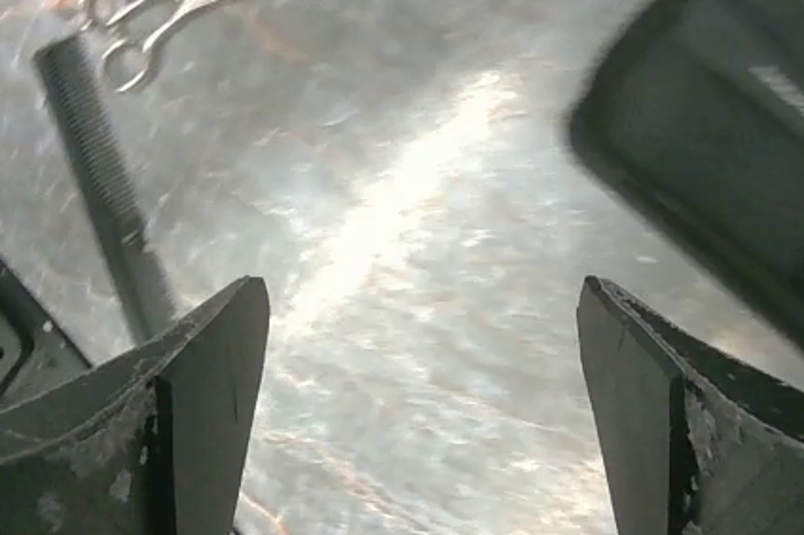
Estimate the straight-line distance from the gripper tips to the black comb near (76,105).
A: 281 mm
B: 458 mm
Answer: A
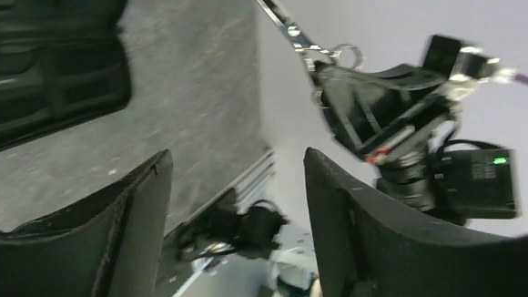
Estimate the straight-line distance from the gripper tips to the scissors.
A: 301 mm
B: 144 mm
C: 631 mm
Answer: B
